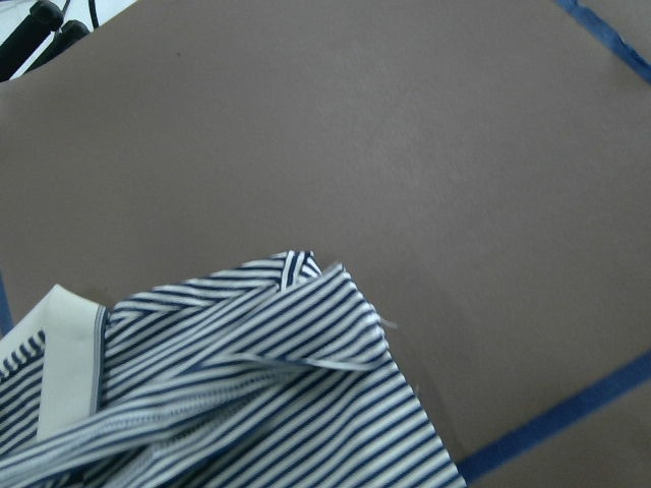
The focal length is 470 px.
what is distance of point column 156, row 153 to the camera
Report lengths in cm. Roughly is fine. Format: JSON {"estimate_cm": 32}
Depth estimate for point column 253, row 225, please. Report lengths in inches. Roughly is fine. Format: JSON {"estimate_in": 11}
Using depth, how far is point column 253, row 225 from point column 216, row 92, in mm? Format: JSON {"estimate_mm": 107}
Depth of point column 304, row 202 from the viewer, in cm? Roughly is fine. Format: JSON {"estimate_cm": 27}
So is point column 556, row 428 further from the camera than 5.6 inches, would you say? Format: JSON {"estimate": true}
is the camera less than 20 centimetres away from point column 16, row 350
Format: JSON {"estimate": false}
